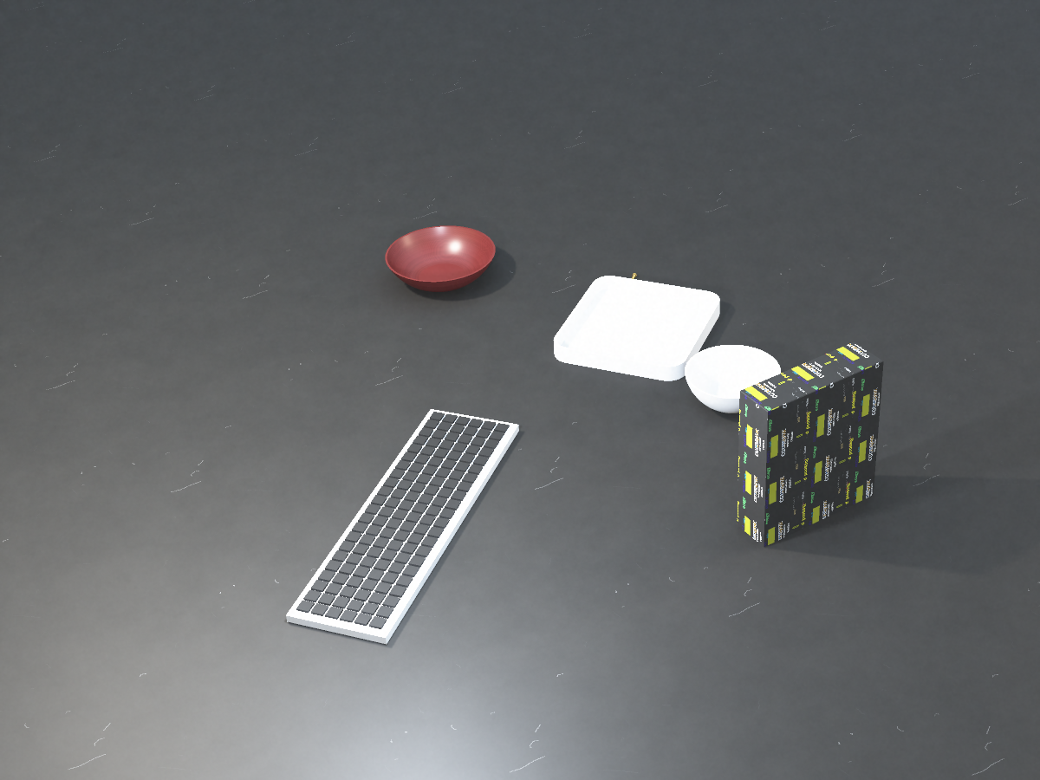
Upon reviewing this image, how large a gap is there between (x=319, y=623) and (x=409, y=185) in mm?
1102

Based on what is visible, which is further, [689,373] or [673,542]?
[689,373]

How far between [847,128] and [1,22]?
6.031 ft

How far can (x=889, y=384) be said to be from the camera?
2320mm

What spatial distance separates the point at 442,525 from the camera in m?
2.10

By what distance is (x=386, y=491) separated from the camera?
2.16 metres

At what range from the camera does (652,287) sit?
8.307 ft

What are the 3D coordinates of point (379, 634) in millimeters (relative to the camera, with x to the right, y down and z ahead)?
(-163, 284, 1951)

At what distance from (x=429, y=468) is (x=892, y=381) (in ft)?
2.15

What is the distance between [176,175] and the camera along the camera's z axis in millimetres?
2967

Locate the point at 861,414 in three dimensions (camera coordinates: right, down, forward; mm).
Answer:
(412, 30, 2034)

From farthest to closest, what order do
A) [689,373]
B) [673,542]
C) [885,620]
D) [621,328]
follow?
[621,328], [689,373], [673,542], [885,620]

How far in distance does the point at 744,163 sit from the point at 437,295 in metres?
0.64

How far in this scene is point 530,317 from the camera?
2516mm

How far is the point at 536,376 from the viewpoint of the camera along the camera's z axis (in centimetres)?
238.8

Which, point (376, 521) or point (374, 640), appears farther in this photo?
point (376, 521)

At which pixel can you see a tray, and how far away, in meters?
[637,328], 2.469 meters

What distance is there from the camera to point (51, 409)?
239.3cm
